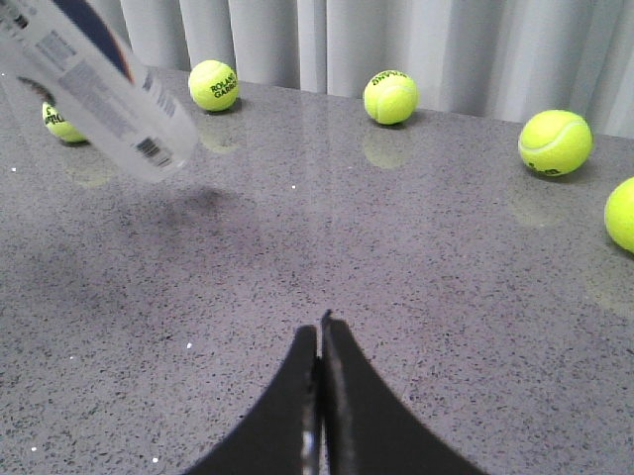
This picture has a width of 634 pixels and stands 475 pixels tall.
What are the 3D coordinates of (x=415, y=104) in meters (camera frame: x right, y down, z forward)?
(0.130, -0.155, 0.624)

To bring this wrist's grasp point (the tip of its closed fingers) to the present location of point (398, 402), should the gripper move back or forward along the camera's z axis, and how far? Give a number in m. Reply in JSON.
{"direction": "back", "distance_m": 0.037}

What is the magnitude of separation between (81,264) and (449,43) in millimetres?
497

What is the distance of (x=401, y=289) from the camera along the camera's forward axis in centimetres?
38.2

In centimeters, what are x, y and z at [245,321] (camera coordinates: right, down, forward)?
(-5.1, 7.0, 36.0)

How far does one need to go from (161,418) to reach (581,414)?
25.0 centimetres

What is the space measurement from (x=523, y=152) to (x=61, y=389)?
464 mm

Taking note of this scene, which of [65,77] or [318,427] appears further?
[65,77]

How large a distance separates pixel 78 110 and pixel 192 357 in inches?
7.76

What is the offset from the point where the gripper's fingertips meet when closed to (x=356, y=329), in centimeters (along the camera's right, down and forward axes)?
(2.7, 4.2, 23.3)

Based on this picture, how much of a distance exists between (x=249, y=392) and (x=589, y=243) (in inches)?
12.36

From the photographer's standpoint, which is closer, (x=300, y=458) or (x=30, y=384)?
(x=300, y=458)

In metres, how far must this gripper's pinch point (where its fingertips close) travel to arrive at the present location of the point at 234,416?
0.204

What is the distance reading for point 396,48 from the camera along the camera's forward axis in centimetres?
68.7

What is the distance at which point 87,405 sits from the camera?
1.004 ft

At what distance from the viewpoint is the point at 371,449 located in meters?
0.066

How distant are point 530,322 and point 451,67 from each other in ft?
1.307

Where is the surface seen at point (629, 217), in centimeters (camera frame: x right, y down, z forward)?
(24.8, -0.7, 38.7)

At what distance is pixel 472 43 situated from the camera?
2.055ft

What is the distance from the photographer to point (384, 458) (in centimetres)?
6.3

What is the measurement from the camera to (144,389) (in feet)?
1.029

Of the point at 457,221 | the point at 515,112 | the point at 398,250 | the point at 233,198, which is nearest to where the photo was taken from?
the point at 398,250

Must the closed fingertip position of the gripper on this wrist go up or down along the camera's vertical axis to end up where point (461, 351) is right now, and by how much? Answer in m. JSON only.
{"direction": "down", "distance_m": 0.053}

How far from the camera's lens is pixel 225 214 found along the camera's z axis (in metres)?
0.479

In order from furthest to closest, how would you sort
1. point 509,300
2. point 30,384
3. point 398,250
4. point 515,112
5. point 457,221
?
point 515,112 → point 457,221 → point 398,250 → point 509,300 → point 30,384

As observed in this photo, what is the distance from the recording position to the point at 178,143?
410 mm

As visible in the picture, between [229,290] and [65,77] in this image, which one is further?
[229,290]
